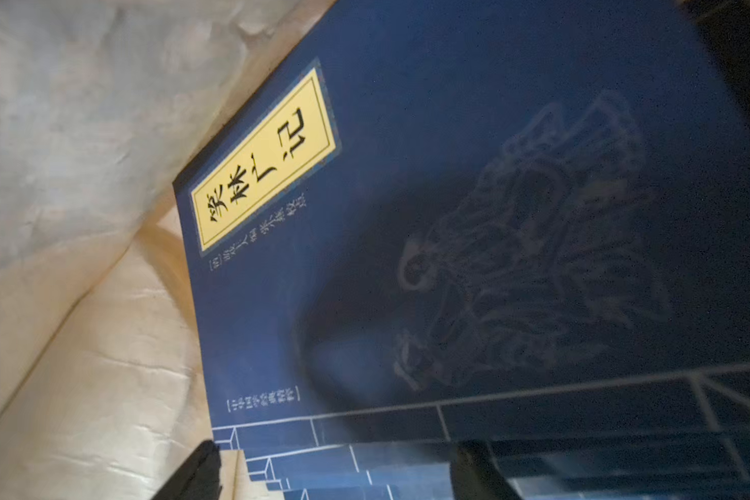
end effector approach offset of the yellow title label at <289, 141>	2.4 inches
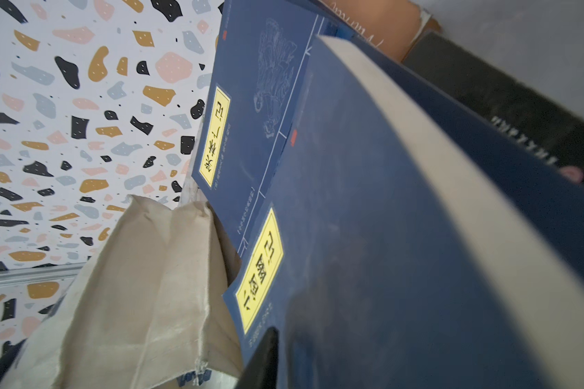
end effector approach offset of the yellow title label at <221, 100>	6.9 inches
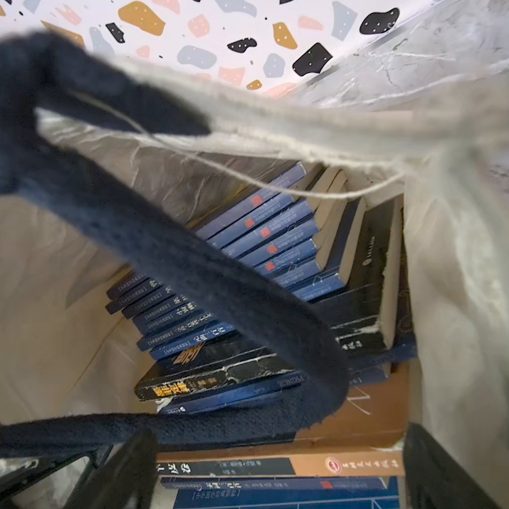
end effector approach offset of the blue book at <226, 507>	2.7 inches
